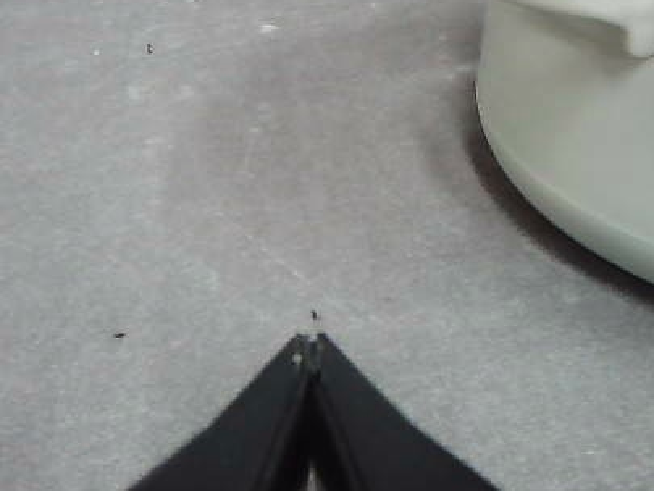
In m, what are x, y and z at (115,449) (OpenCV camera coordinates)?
(-0.066, 0.063, 0.230)

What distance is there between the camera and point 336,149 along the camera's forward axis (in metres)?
0.354

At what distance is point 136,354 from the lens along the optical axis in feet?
0.850

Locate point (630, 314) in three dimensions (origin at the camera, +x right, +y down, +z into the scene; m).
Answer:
(0.107, 0.024, 0.264)

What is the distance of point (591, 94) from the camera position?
23.3cm

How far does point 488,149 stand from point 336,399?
26.4cm

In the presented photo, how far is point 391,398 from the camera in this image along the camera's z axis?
0.241 meters

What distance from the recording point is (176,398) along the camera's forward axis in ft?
0.800

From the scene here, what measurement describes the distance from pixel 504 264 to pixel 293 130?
0.137 m

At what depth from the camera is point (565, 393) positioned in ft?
0.786

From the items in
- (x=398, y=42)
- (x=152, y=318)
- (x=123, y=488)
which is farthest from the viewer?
(x=398, y=42)

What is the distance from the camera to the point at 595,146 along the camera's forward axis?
0.241m

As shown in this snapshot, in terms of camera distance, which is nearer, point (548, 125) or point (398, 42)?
point (548, 125)

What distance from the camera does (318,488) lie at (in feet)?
0.403

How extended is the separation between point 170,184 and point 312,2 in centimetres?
22.0

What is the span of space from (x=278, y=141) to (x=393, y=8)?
0.556 feet

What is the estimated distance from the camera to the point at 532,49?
9.82 inches

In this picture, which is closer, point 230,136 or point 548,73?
point 548,73

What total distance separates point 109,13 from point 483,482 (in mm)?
485

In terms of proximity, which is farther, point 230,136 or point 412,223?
point 230,136

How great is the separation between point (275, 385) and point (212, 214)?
8.60 inches

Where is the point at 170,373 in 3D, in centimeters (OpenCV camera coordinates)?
(-5.4, 4.4, 25.2)

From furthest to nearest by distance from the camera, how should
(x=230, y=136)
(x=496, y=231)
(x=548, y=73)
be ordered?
(x=230, y=136)
(x=496, y=231)
(x=548, y=73)
